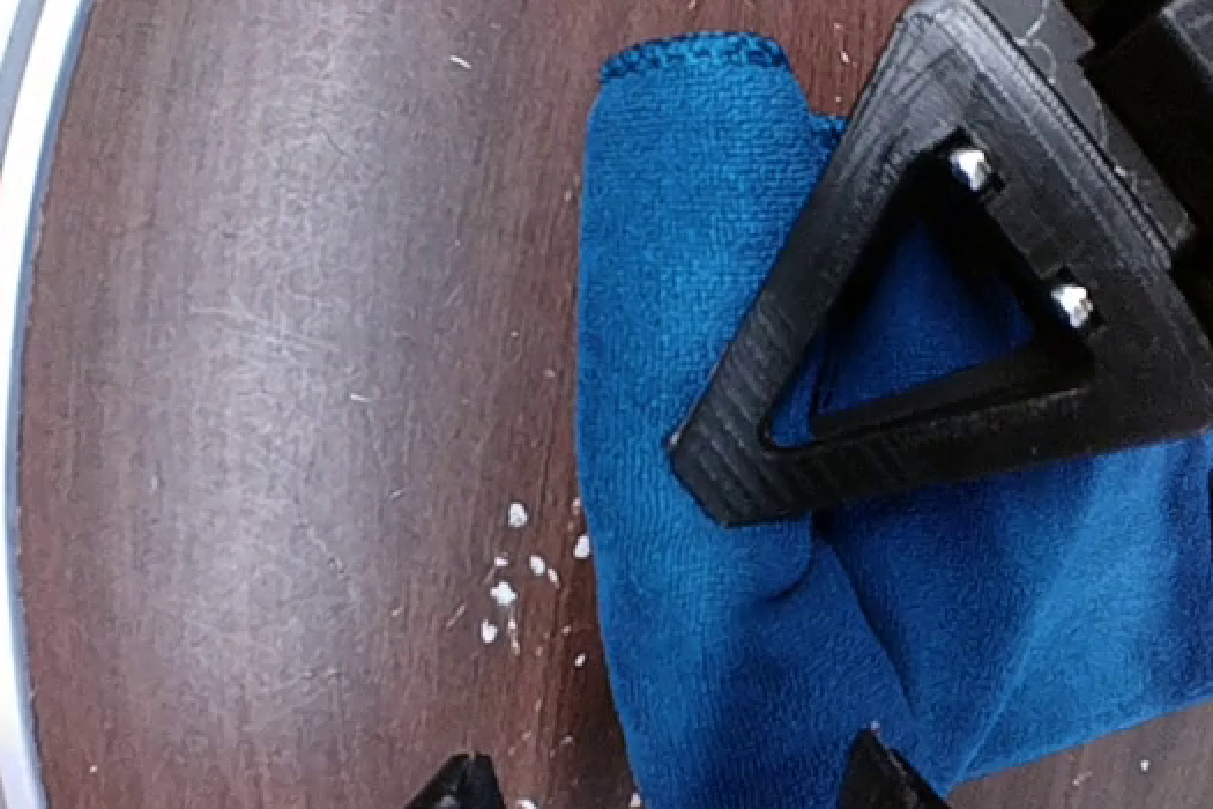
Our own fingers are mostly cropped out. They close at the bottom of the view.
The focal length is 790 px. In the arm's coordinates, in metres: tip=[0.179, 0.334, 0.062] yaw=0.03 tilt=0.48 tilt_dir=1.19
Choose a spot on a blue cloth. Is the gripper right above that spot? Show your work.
Blue cloth: pixel (1008, 620)
Going straight down, the gripper lands at: (647, 731)
Offset right in the picture ≈ 0.069 m
Offset up in the picture ≈ 0.009 m
Picture right, in the arm's axes = (cos(yaw), sin(yaw)) = (cos(0.03), sin(0.03)) = (1.000, 0.030)
Picture up, in the arm's axes = (-sin(yaw), cos(yaw)) = (-0.030, 1.000)
Move = offset right · picture right + offset up · picture up = 0.069 · (1.000, 0.030) + 0.009 · (-0.030, 1.000) = (0.069, 0.011) m
New position = tip + move = (0.179, 0.334) + (0.069, 0.011) = (0.248, 0.345) m
Length of the move = √(0.069² + 0.011²) = 0.070 m
Lined up (within 0.02 m)? 0.070 ≥ 0.02, so no
